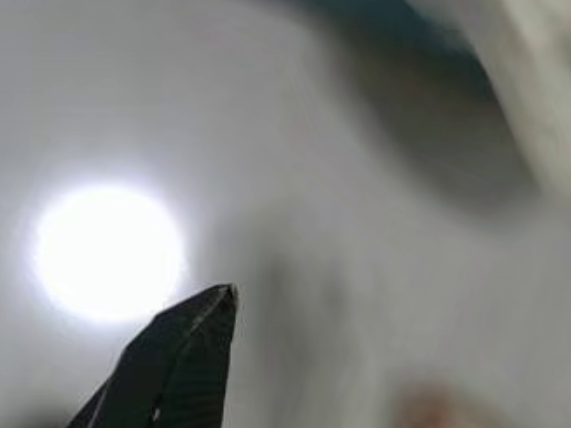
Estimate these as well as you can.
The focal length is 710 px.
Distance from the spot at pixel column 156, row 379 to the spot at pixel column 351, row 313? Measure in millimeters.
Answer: Approximately 556 millimeters.
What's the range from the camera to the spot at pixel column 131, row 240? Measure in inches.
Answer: Somewhere near 23.7 inches.
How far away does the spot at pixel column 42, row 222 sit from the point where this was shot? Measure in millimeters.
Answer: About 593 millimeters from the camera.
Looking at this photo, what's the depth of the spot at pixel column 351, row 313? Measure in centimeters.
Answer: I'd estimate 63.1 centimeters.
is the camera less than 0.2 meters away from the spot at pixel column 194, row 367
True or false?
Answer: true
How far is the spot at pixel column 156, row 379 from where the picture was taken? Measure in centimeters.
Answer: Looks like 8.5 centimeters.
